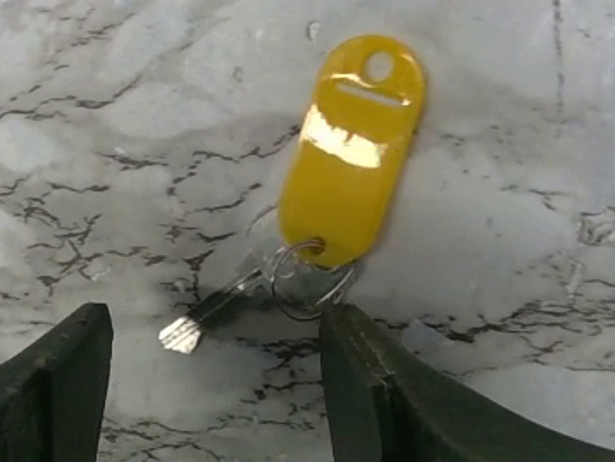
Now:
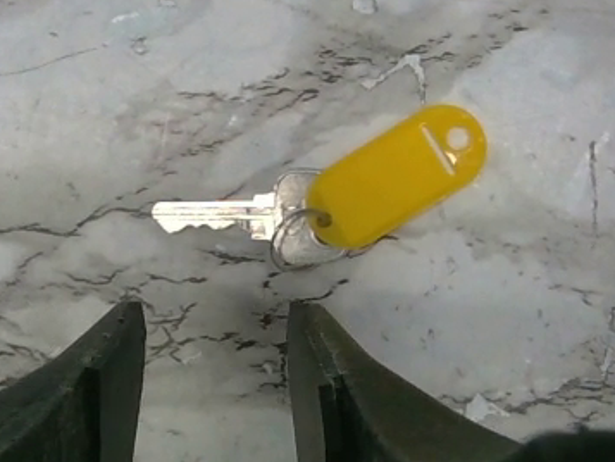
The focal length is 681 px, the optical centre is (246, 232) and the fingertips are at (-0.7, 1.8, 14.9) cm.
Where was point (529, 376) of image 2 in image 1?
[477, 298]
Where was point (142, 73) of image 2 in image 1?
out of view
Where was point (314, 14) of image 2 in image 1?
out of view
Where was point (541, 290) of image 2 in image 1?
[491, 192]
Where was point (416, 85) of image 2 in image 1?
out of view
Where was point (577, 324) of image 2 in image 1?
[537, 235]
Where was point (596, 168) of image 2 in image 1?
[562, 30]
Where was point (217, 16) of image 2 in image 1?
out of view
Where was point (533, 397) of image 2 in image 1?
[481, 322]
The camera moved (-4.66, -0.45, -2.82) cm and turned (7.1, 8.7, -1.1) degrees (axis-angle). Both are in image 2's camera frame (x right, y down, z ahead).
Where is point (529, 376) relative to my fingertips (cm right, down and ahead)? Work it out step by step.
In image 1: (477, 298)
Lens distortion: small
With the camera's turn undone = (477, 298) rotated by (-7.1, -8.7, 1.1) degrees = (368, 384)
Disparity in x = 368 - 529 = -161 px
Pixels from centre = 368 - 246 = 122 px
Depth = (focal length × move right - pixels from centre × move ahead) / disparity = (681 × (-4.66) - 122 × (-2.82)) / (-161) = (-3173.46 - (-344.04)) / (-161) = -2829.42 / (-161) = 17.6 cm
Right of the camera = (x - centre x) × depth / focal length = (529 - 246) × 17.6 / 681 = 7.3 cm
Down from the camera = (y - centre y) × depth / focal length = (376 - 232) × 17.6 / 681 = 3.7 cm
From the fingertips = (right, down, depth) - fingertips = (7.3, 3.7, 17.6) - (-0.7, 1.8, 14.9) = (8.0, 1.9, 2.7) cm
Between the fingers? no
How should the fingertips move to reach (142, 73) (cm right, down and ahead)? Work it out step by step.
In image 1: out of view, so can't triangulate
Depth ≈ 18.3 cm
Right of the camera = (x - centre x) × depth / focal length = (142 - 246) × 18.3 / 681 = -2.8 cm
Down from the camera = (y - centre y) × depth / focal length = (73 - 232) × 18.3 / 681 = -4.3 cm
From the fingertips = (right, down, depth) - fingertips = (-2.8, -4.3, 18.3) - (-0.7, 1.8, 14.9) = (-2.1, -6.1, 3.4) cm
Between the fingers? no
